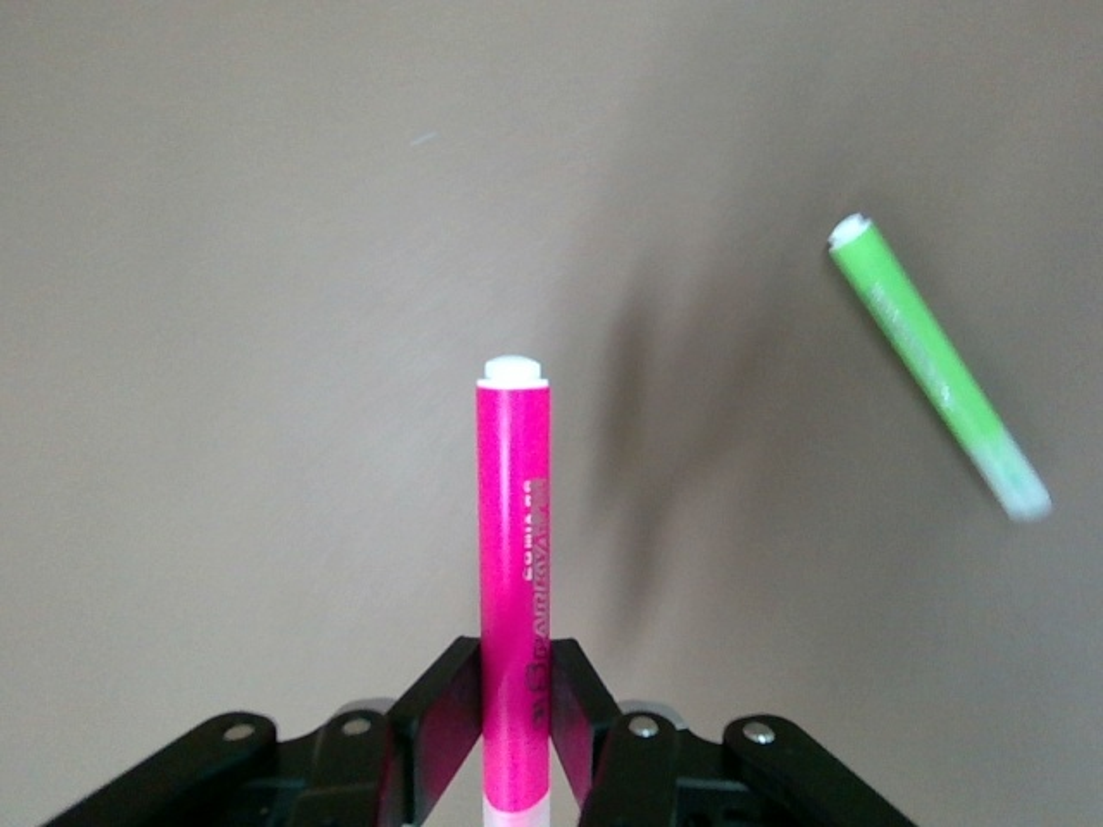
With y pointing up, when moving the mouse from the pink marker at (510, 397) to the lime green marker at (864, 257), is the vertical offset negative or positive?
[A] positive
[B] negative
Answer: A
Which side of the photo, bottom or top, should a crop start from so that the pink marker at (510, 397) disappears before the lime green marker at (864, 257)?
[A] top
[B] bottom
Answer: B
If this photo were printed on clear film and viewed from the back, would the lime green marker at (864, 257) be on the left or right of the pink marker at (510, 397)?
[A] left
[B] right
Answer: A
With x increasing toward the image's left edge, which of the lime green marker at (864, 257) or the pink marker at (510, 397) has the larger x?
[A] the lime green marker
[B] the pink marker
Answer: B
